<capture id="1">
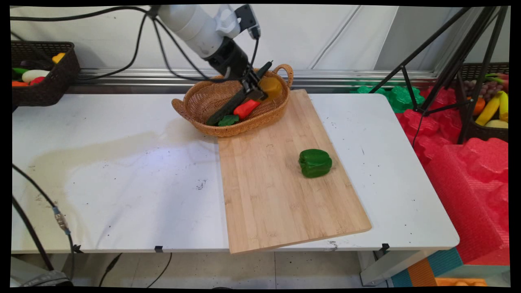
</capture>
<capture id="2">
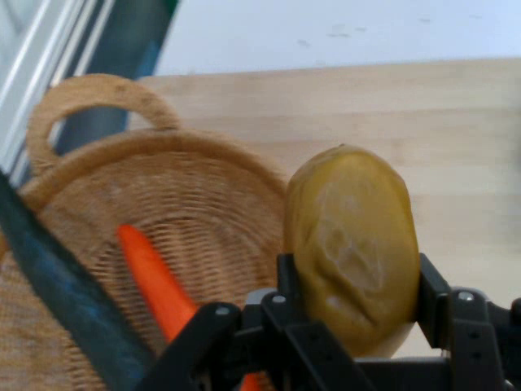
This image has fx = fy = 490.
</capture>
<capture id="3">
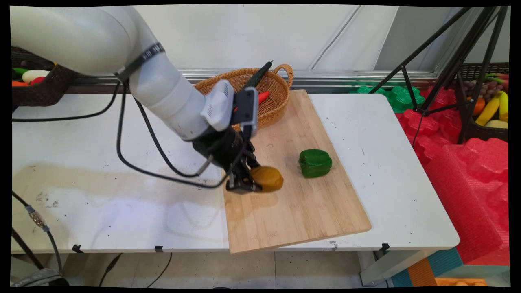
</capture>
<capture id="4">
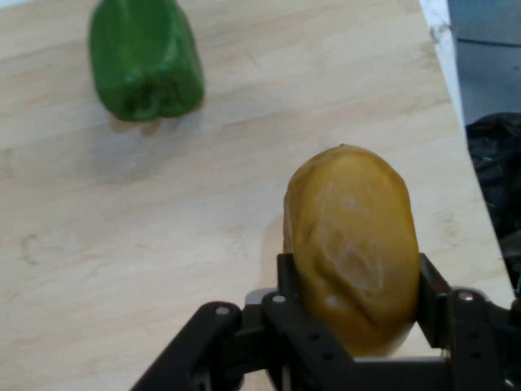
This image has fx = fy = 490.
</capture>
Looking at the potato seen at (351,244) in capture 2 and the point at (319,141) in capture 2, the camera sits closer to the potato seen at (351,244) in capture 2.
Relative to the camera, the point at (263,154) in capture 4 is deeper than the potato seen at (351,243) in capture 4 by 19.0 cm.
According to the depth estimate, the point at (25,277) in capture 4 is 34.4 cm from the camera.
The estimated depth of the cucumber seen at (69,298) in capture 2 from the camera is 32.1 cm.
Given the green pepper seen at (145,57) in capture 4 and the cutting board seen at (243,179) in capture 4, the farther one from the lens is the cutting board.
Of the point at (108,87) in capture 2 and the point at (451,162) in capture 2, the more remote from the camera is the point at (451,162) in capture 2.
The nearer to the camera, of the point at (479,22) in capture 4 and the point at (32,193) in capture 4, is the point at (32,193) in capture 4.
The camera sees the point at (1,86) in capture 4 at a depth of 38.3 cm.
